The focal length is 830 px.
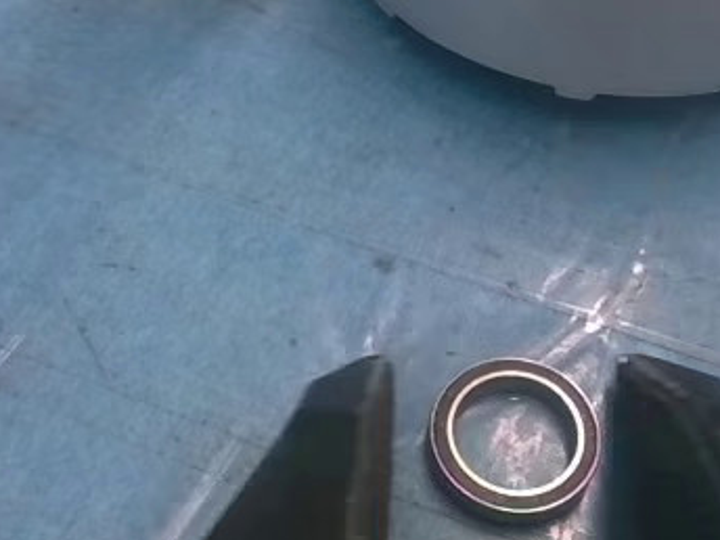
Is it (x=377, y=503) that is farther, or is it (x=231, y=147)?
(x=231, y=147)

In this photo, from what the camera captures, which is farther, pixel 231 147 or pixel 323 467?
pixel 231 147

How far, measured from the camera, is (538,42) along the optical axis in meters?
0.117

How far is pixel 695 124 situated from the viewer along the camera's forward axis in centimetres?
13.0

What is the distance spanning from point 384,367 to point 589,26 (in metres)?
0.056

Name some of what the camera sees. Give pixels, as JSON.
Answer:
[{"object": "small metal ring", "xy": [515, 438]}]

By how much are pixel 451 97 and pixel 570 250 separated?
0.035 m

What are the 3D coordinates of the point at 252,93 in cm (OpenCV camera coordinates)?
(-1.7, -2.8, 13.5)

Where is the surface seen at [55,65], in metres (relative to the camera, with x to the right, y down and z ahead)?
(-0.050, -0.033, 0.139)

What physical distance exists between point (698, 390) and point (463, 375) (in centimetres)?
3.0

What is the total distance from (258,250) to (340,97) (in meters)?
0.033

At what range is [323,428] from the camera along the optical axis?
0.258 feet

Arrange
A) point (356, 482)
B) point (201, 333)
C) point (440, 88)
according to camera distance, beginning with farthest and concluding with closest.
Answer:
point (440, 88)
point (201, 333)
point (356, 482)

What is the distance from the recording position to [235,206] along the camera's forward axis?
4.77 inches

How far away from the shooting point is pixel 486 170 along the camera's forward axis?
0.408ft

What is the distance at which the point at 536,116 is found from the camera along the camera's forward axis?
0.131m

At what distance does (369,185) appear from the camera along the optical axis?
123 millimetres

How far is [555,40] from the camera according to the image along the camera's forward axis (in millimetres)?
116
